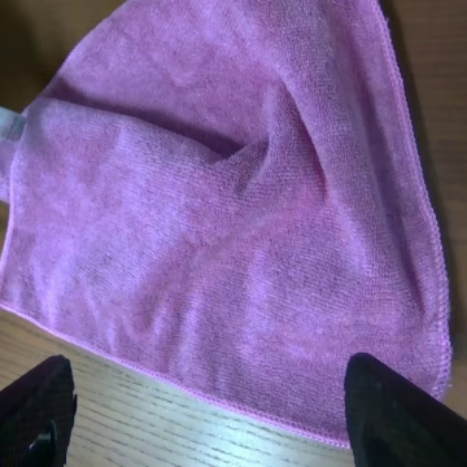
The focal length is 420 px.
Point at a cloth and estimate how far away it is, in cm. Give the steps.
Pixel: (223, 254)
Edges: (9, 223), (436, 223)
Span in the image = 436 - 9 = 427 px
Actual span ~ 25.3 cm
Depth = focal length * actual span / span in the image = 420 * 25.3 / 427 = 24.9 cm
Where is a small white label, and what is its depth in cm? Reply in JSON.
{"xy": [7, 125], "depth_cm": 27.0}
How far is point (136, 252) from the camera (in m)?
0.244
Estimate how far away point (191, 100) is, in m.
0.248
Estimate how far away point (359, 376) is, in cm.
8.4
